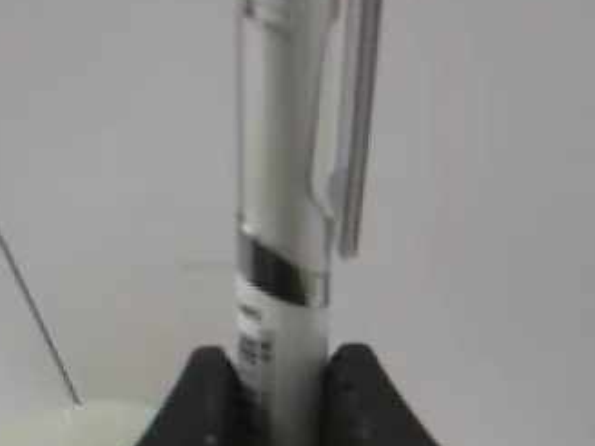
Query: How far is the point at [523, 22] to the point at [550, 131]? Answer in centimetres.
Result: The direct distance between the point at [523, 22] and the point at [550, 131] works out to 4.8 cm.
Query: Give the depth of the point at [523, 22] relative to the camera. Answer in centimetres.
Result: The camera sees the point at [523, 22] at a depth of 34.2 cm.
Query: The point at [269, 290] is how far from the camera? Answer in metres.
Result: The point at [269, 290] is at a depth of 0.099 m.
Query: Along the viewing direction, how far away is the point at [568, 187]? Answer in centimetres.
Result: The camera is separated from the point at [568, 187] by 37.8 cm.
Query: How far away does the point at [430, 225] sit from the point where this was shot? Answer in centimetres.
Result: The point at [430, 225] appears at a camera distance of 41.4 cm.
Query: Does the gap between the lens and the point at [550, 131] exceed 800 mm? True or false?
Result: False.
